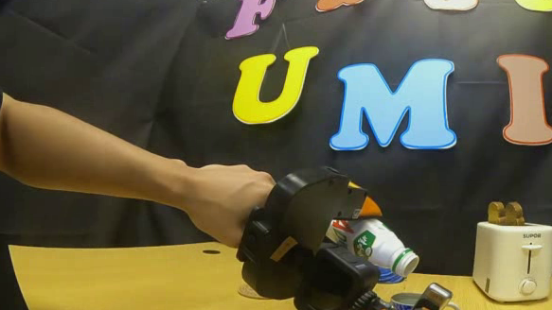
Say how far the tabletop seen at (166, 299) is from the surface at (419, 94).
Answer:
80.5 centimetres.
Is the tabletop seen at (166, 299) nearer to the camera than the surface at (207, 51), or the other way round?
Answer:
The tabletop seen at (166, 299).
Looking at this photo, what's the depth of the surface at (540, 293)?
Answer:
31.0 centimetres.
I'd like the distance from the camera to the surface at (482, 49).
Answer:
67.0 centimetres.
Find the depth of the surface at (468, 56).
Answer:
68.8 centimetres.
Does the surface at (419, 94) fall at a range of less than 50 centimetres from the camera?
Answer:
No.
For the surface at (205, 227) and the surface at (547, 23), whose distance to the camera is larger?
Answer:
The surface at (547, 23).
